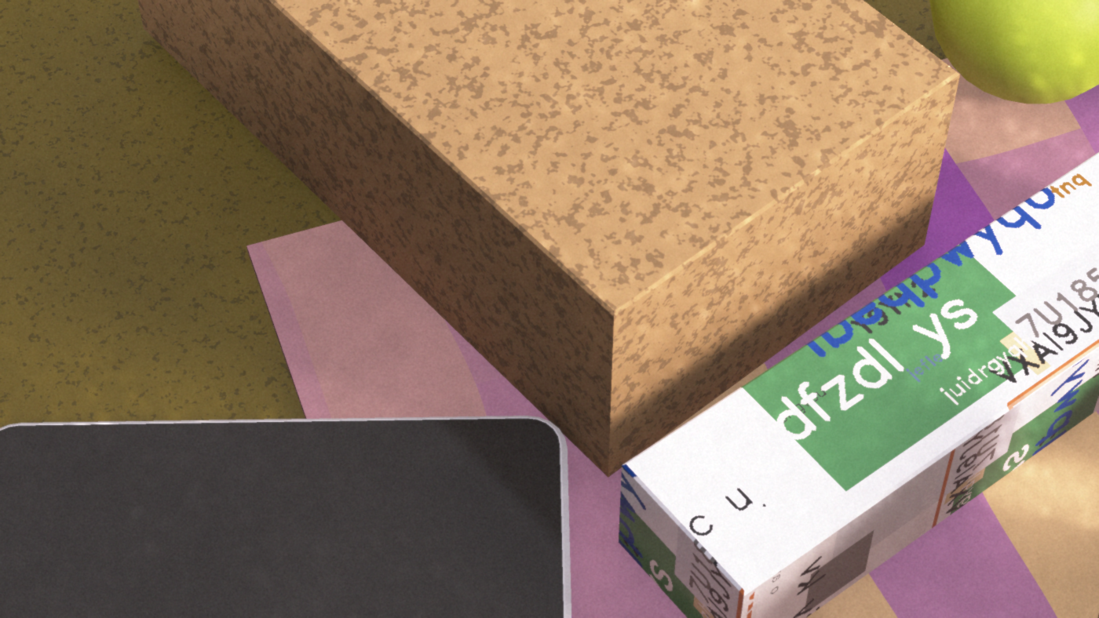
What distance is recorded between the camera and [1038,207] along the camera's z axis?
62.3 centimetres

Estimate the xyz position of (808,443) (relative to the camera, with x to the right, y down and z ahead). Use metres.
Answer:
(0.065, 0.034, 0.578)

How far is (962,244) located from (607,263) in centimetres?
10.7

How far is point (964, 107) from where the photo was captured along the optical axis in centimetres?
69.6

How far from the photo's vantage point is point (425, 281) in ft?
2.112

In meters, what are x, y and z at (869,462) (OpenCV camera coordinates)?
(0.079, 0.038, 0.574)

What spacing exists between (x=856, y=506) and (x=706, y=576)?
0.041 meters

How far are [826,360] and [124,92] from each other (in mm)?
242

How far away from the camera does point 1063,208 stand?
623 millimetres

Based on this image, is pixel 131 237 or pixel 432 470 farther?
pixel 131 237

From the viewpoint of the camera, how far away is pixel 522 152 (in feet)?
1.931

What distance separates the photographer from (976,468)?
1.962 ft

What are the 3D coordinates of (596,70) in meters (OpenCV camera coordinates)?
(0.012, -0.062, 0.605)

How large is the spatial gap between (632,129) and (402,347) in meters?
0.098

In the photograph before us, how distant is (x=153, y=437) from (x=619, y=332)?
135 millimetres

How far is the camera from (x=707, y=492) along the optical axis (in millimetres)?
569

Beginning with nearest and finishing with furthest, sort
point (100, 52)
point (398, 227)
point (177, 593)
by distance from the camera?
point (177, 593)
point (398, 227)
point (100, 52)

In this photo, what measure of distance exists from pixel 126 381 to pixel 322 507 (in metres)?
0.076

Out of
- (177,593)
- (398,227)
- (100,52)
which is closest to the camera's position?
(177,593)

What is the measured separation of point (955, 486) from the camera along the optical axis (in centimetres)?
59.7

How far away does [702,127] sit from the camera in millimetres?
594

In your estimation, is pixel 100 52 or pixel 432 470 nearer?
pixel 432 470

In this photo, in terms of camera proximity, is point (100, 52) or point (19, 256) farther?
point (100, 52)
